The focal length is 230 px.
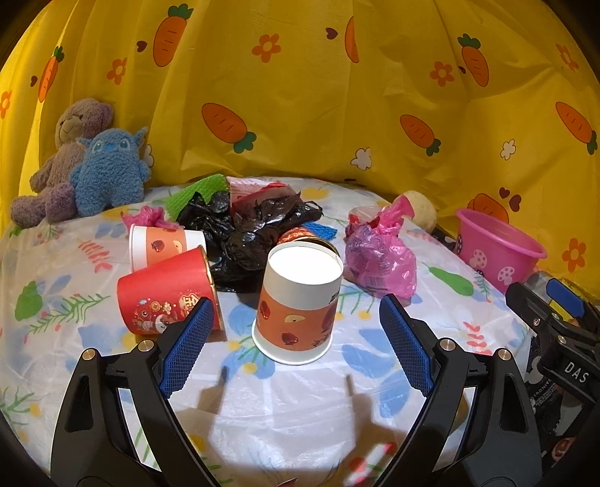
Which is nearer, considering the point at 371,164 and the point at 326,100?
the point at 326,100

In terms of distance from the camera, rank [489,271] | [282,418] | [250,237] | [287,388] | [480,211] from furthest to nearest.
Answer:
[480,211] > [489,271] > [250,237] > [287,388] > [282,418]

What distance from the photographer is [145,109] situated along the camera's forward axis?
0.40 metres

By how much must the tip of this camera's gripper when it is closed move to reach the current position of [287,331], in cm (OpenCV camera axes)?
(-0.6, 3.1, 2.2)

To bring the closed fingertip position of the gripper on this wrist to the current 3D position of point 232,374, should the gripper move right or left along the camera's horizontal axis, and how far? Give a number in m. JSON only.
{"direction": "left", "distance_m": 0.049}

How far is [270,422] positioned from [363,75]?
63.9 centimetres

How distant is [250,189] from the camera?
0.27 meters

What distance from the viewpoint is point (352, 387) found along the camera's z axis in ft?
0.48

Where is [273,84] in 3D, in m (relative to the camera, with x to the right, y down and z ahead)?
(-0.054, -0.360, 0.445)

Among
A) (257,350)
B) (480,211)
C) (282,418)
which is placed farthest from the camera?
(480,211)

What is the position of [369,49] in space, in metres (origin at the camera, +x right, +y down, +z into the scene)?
(0.199, -0.518, 0.439)

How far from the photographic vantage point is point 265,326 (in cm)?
16.3

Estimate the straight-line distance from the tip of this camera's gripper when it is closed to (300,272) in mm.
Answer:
21

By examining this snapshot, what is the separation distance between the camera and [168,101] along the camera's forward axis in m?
0.36

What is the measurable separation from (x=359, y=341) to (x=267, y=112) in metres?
0.51

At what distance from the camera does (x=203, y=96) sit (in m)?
0.43

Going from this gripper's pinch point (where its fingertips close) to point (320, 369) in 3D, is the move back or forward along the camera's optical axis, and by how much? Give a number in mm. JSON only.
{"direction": "forward", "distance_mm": 31}

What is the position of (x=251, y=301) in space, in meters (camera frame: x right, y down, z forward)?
(-0.047, 0.063, 0.223)

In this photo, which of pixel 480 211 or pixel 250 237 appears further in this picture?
pixel 480 211

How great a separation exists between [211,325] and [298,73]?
0.52 m

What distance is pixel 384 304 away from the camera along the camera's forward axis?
0.344 ft

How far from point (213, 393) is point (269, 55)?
62.2 centimetres

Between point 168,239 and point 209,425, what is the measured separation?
0.17m

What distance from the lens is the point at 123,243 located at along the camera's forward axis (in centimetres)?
27.6

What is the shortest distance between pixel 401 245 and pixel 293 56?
46.4 cm

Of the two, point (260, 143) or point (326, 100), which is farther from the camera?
point (260, 143)

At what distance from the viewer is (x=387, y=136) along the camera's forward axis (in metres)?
0.57
